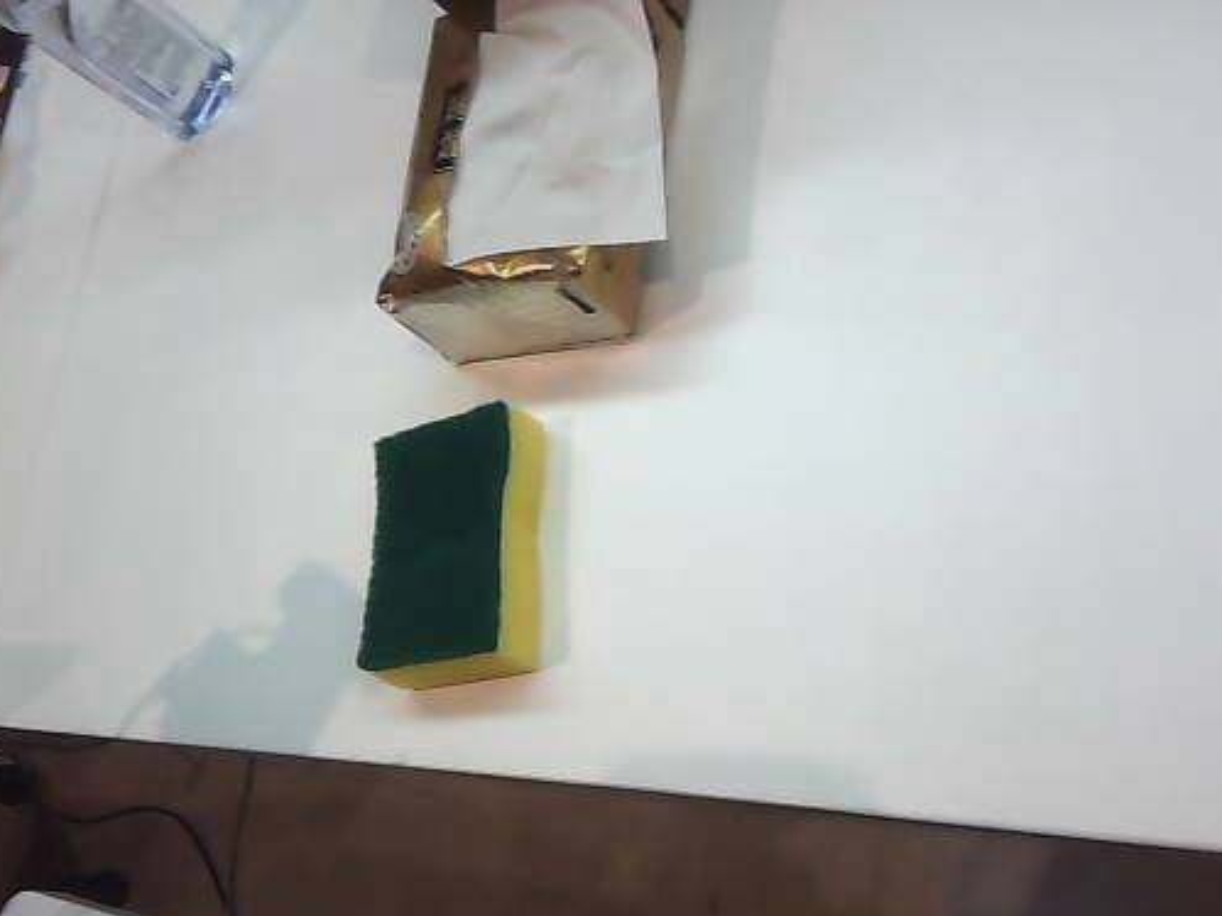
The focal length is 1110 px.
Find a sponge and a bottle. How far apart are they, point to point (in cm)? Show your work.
Sponge: at (454, 611), depth ≈ 42.0 cm
Bottle: at (138, 50), depth ≈ 64.8 cm
Gap across the image ≈ 38.2 cm
Depth gap = 64.8 − 42.0 = 22.8 cm
Distance = √(gap across the image² + depth gap²) = √(38.2² + 22.8²) = 44.5 cm
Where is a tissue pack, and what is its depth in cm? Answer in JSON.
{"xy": [557, 295], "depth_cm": 41.9}
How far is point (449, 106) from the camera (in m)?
0.44
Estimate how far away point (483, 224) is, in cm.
42.1
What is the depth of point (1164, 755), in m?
0.29
